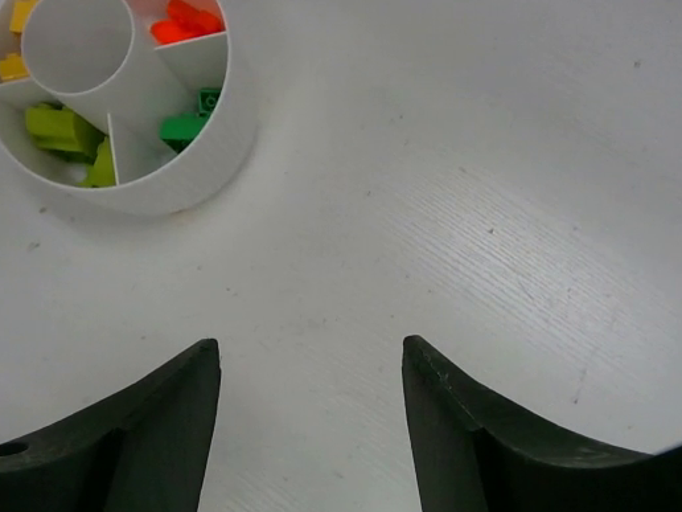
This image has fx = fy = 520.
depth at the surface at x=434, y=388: 10.3 centimetres
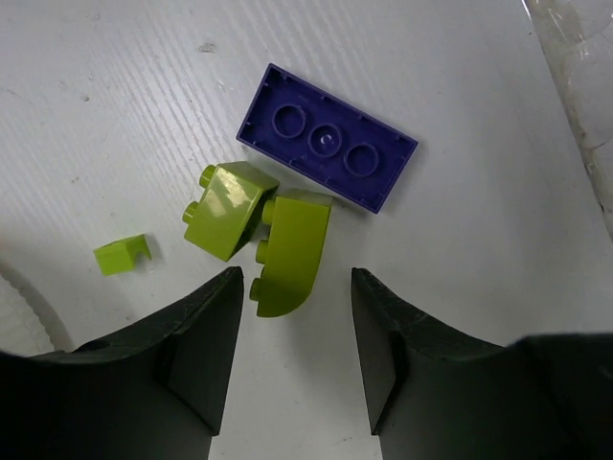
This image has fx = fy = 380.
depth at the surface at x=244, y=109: 15.7 centimetres
